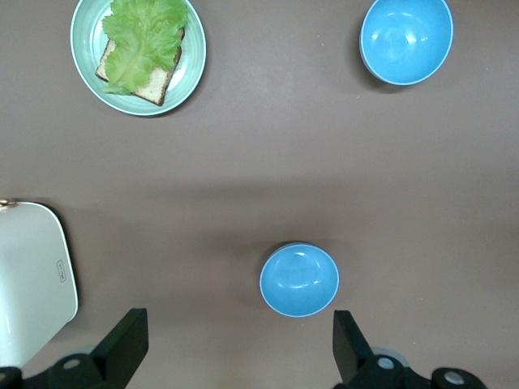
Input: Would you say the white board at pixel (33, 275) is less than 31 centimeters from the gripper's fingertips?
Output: No.
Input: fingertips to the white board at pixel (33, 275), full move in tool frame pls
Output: 32.4 centimeters to the left, then 7.6 centimeters down, then 28.5 centimeters forward.
